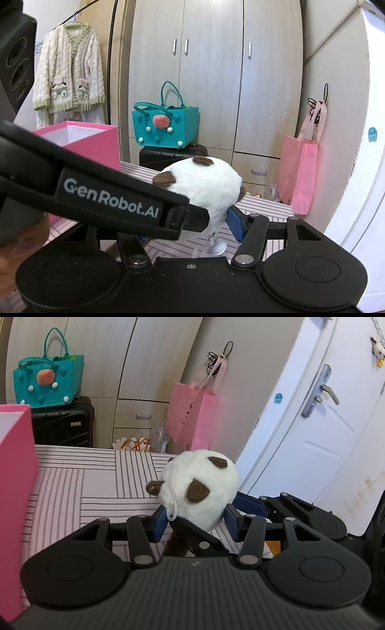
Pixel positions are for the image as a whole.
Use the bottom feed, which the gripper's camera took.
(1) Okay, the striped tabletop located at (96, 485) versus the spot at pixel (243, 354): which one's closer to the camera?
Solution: The striped tabletop located at (96, 485)
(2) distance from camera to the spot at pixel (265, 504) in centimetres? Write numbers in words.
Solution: Fifteen centimetres
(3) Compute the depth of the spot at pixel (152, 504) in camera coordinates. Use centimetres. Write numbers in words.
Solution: Twenty-six centimetres
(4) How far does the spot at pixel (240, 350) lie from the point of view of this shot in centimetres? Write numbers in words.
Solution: Fifty-six centimetres
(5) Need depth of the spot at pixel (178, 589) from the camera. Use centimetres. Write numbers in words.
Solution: Four centimetres
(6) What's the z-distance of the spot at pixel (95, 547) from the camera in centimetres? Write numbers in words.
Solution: Six centimetres
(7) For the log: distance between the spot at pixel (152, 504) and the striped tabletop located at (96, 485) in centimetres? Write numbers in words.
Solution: Nine centimetres
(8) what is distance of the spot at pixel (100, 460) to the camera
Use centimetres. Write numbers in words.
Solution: Twenty-eight centimetres
